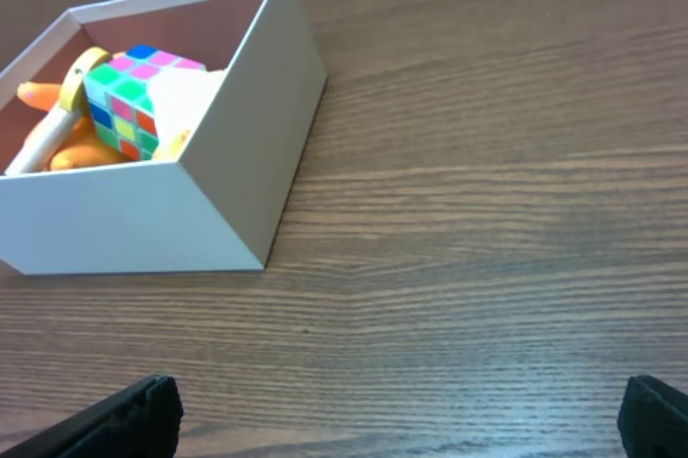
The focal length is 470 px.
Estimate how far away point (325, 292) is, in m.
0.26
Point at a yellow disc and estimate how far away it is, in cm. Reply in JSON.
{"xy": [72, 99], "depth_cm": 29.2}
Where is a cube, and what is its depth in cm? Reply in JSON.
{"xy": [116, 79], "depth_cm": 28.6}
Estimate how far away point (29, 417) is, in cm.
24.9
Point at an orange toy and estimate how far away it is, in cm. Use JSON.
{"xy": [85, 150], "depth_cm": 30.2}
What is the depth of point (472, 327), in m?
0.22
